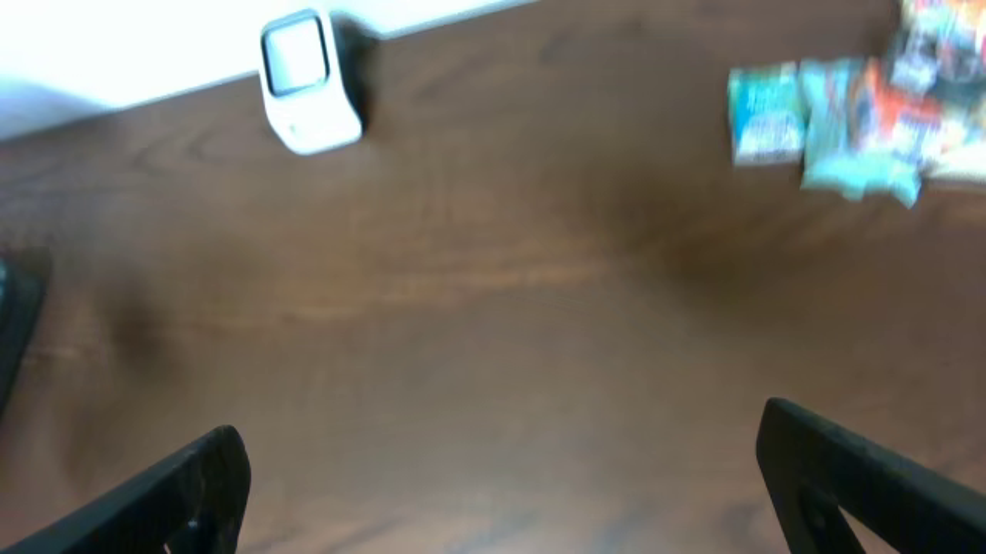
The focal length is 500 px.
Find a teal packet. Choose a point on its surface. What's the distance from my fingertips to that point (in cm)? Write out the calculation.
Where the fingertips would meet: pixel (487, 458), depth ≈ 9.5 cm
Teal packet: pixel (768, 117), depth ≈ 41.5 cm
Forward = object depth − fingertip depth = 41.5 − 9.5 = 32.0 cm
Right of the fingertips ≈ 23.4 cm
Down from the fingertips ≈ -16.6 cm
Total distance = √(forward² + right² + down²) = √(32.0² + 23.4² + (-16.6)²) = 43.0 cm
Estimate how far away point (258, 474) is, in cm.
44.4
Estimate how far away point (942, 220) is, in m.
0.38
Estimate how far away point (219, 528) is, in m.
0.09
